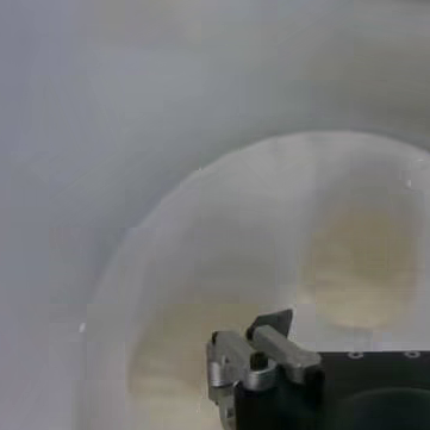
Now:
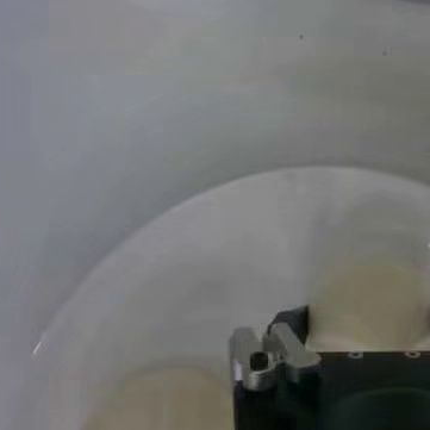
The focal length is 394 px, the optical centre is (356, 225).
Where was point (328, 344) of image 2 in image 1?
[338, 281]
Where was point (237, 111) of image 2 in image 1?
[262, 87]
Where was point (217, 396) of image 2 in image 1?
[245, 325]
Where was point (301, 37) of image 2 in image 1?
[315, 27]
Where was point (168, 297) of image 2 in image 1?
[206, 238]
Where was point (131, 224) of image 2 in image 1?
[174, 179]
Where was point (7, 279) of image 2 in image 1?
[73, 222]
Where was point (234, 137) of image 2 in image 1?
[259, 109]
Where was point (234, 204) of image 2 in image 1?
[261, 161]
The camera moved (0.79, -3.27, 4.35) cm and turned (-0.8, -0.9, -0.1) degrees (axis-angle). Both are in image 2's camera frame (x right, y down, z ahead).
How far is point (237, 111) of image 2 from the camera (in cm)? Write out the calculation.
Same point in image 1: (262, 87)
Lens distortion: small
Without the rotation = (262, 87) rotated by (0.8, 0.9, 0.1) degrees = (268, 81)
Parallax in x = 268 - 237 = 31 px
Pixels from centre = 268 - 356 = -88 px
Depth = (focal length · move right - pixels from centre · move ahead) / parallax = (394 · 0.79 - (-88) · 4.35) / 31 = (311.26 - (-382.8)) / 31 = 694.06 / 31 = 22.4 cm
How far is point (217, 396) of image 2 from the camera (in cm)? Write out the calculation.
Same point in image 1: (245, 325)
Lens distortion: small
Without the rotation = (245, 325) rotated by (0.8, 0.9, 0.1) degrees = (252, 319)
Parallax in y = 319 - 396 = -77 px
Pixels from centre = 319 - 225 = 94 px
Depth = (focal length · move down - pixels from centre · move ahead) / parallax = (394 · (-3.27) - 94 · 4.35) / (-77) = (-1288.38 - 408.9) / (-77) = -1697.28 / (-77) = 22.0 cm
